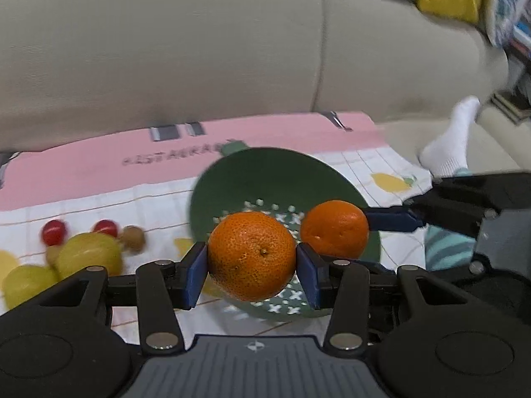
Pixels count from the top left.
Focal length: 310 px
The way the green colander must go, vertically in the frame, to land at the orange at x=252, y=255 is down.
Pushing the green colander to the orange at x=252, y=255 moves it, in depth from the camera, closer
